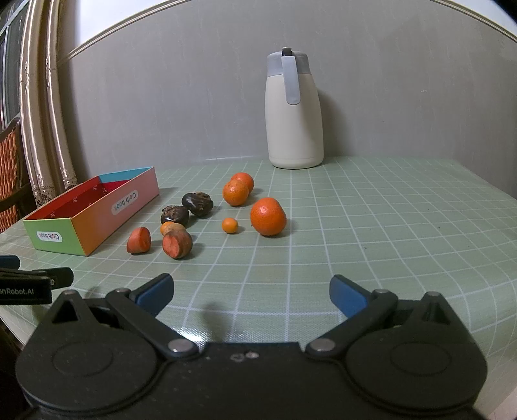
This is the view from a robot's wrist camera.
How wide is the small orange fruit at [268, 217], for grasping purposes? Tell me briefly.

Around 4.3 centimetres across.

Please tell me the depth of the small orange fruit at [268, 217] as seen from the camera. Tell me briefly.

Roughly 26.4 centimetres from the viewpoint.

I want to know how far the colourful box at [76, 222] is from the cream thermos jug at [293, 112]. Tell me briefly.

44.9 centimetres

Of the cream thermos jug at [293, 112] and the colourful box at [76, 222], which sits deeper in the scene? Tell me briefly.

That would be the cream thermos jug.

